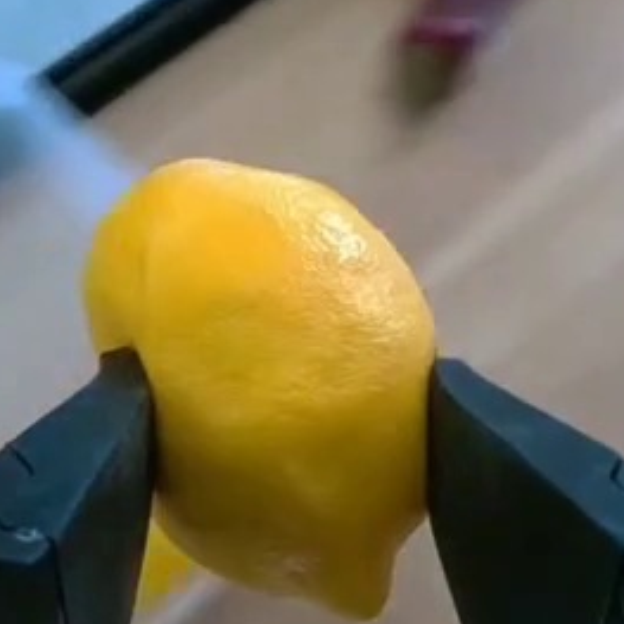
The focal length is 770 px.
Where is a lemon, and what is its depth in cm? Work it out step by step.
Position in the image: (257, 293)
Opposite edges: (242, 582), (267, 172)
Apparent size = sqrt((267 - 242)^2 + (582 - 172)^2) = 411 px
Physical size: about 5.7 cm
Depth = focal length * physical size / apparent size = 770 * 5.7 / 411 = 10.7 cm
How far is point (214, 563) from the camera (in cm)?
10.6
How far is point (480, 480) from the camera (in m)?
0.082
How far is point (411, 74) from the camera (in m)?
0.310
